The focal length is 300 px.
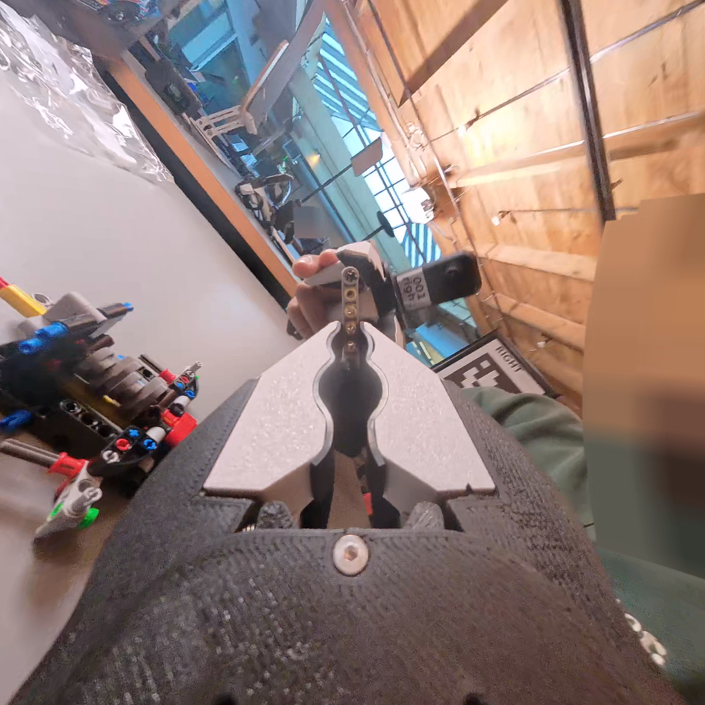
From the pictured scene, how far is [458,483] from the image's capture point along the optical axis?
66mm

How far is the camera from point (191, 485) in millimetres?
65

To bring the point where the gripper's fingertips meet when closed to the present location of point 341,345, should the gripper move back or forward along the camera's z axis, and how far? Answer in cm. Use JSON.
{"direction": "back", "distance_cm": 2.3}

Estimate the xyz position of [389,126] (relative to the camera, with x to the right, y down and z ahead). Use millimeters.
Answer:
(583, -3598, 4717)

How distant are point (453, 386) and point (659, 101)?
3447mm

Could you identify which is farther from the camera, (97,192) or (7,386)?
(97,192)

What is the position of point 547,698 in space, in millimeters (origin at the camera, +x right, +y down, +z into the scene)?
(24, 43, 37)

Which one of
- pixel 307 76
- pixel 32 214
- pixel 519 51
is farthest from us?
pixel 307 76

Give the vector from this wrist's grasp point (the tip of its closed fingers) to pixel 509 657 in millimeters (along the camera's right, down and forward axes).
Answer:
(21, 56, -113)

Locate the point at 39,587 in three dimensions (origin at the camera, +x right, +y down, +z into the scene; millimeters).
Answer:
(-101, 76, 96)

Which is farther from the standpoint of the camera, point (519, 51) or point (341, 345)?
point (519, 51)

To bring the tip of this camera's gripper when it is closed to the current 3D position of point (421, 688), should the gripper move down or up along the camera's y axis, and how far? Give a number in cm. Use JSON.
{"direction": "down", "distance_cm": 5.7}

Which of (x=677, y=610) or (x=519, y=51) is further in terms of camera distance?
(x=519, y=51)

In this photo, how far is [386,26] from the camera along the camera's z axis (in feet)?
12.901

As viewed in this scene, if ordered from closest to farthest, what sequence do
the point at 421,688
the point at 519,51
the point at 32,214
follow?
1. the point at 421,688
2. the point at 32,214
3. the point at 519,51

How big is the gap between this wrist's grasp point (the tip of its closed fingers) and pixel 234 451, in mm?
94

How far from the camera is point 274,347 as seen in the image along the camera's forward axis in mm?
458

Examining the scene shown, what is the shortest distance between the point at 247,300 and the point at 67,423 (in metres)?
0.392

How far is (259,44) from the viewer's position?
370.2 cm

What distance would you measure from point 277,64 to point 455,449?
1.267m

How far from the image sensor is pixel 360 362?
13.2 centimetres

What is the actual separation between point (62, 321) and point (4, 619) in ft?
0.313

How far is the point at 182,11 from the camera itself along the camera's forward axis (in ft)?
11.660

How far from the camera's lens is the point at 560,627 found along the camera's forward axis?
0.043 metres

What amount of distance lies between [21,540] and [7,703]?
4.1 cm

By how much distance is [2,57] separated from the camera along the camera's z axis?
270 mm

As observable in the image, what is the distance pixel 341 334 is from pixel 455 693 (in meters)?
0.106
